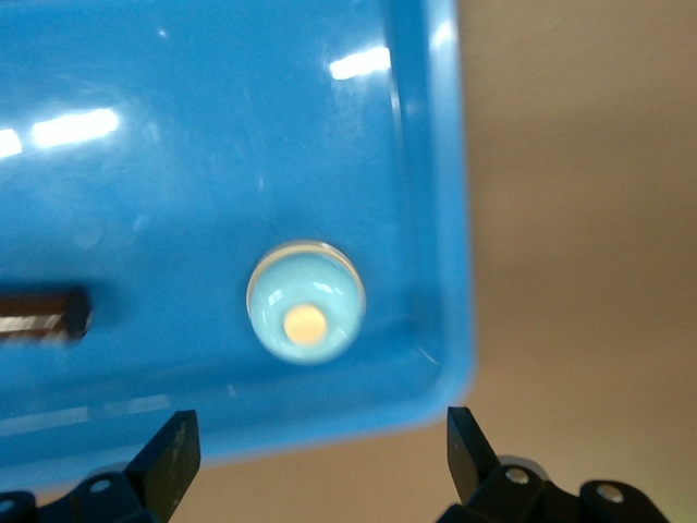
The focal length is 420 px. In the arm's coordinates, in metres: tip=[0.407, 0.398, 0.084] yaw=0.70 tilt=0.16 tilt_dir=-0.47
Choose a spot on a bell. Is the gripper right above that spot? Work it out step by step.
Bell: at (305, 303)
Going straight down, the gripper lands at: (322, 352)
Offset right in the picture ≈ -0.007 m
Offset up in the picture ≈ 0.027 m
Picture right, in the arm's axes = (cos(yaw), sin(yaw)) = (cos(0.70), sin(0.70)) = (0.765, 0.644)
Picture up, in the arm's axes = (-sin(yaw), cos(yaw)) = (-0.644, 0.765)
Move = offset right × picture right + offset up × picture up = -0.007 × (0.765, 0.644) + 0.027 × (-0.644, 0.765) = (-0.023, 0.016) m
New position = tip + move = (0.407, 0.398) + (-0.023, 0.016) = (0.384, 0.414) m
Distance to move = √((-0.023)² + 0.016²) = 0.028 m
Lined up (within 0.02 m)? 0.028 ≥ 0.02, so no
